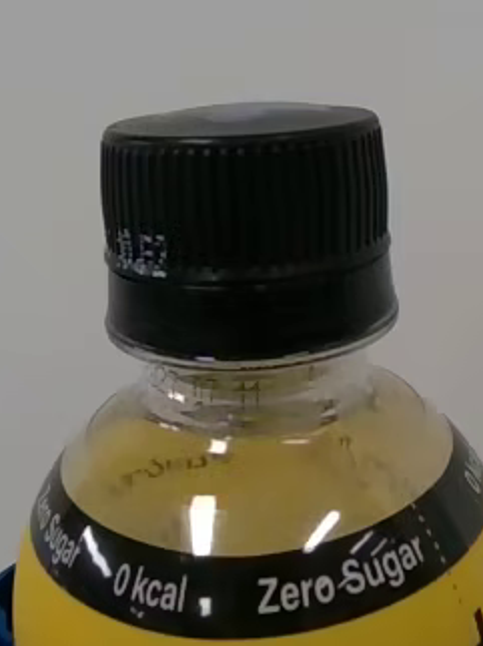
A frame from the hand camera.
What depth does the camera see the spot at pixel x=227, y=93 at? Its depth is about 10.1in.
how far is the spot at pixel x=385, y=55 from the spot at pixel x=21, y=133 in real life That's roughly 5.0in.
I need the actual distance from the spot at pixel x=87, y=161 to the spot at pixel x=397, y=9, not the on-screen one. The distance is about 4.5in.
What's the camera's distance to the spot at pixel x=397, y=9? That's 9.2in.
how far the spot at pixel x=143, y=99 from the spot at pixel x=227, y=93 About 1.2in apart.
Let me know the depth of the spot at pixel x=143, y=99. Roughly 10.4in.
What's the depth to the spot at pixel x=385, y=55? About 9.4in from the camera.
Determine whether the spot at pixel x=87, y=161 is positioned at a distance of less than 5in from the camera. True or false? False.
